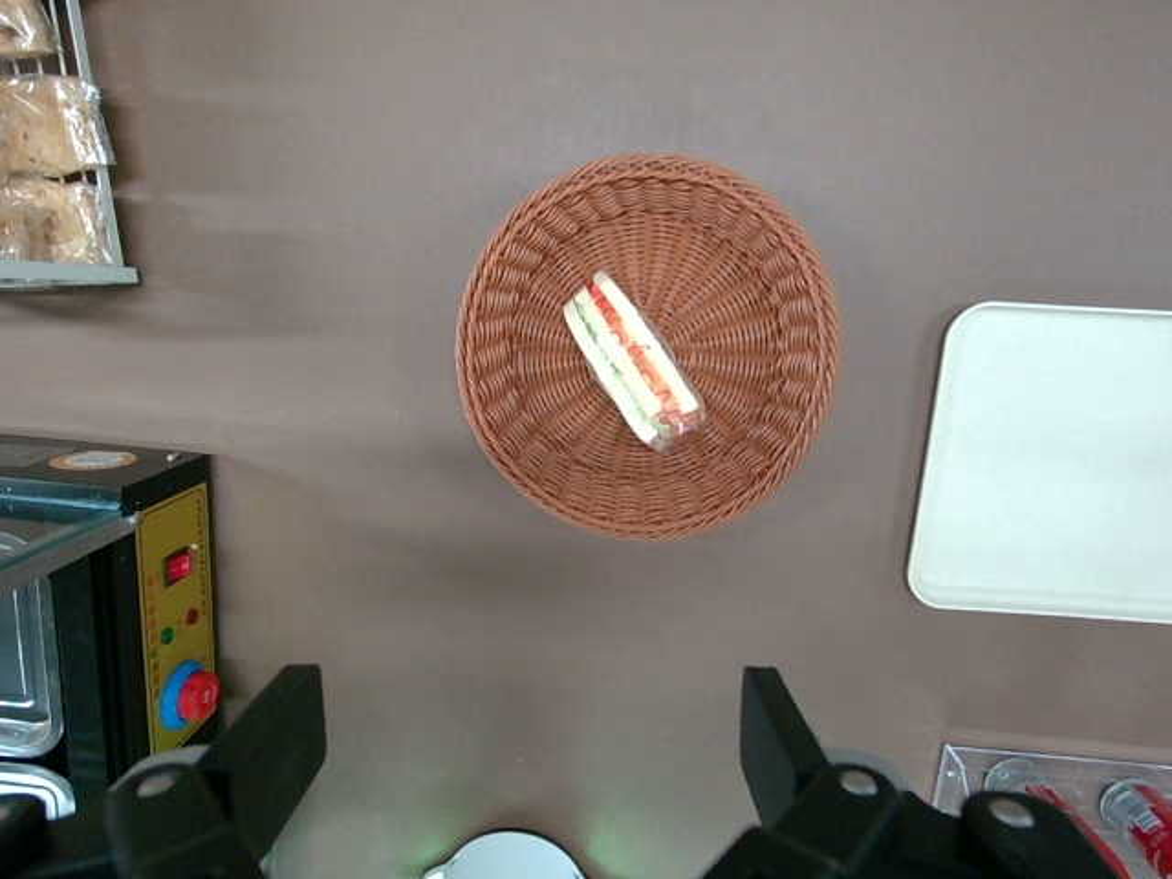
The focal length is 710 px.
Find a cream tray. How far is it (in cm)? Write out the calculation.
Location: (1063, 458)
Edges: (1038, 613), (1054, 306)
Apparent span = √((1054 - 1038)² + (613 - 306)²) = 307 px
Actual span ≈ 26.9 cm
Distance from the camera = focal length × actual span / apparent span = 710 × 26.9 / 307 = 62.2 cm
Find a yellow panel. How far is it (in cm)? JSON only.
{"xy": [160, 588], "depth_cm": 57.5}
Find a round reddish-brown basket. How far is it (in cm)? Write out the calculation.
Location: (744, 264)
Edges: (455, 347), (839, 347)
Apparent span = 839 - 455 = 384 px
Actual span ≈ 29.3 cm
Distance from the camera = focal length × actual span / apparent span = 710 × 29.3 / 384 = 54.2 cm
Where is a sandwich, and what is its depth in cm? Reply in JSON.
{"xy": [632, 361], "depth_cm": 50.5}
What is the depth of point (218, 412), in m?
0.63
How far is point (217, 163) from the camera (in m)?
0.59
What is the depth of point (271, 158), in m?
0.58
